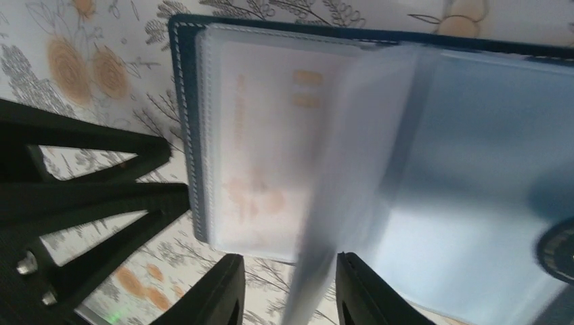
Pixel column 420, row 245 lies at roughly 10.7 cm from the camera.
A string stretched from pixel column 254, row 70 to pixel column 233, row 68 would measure 0.7 cm.
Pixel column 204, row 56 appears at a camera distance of 9.2 cm.
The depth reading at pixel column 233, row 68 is 9.2 cm.
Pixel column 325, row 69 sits 8.8 cm from the camera.
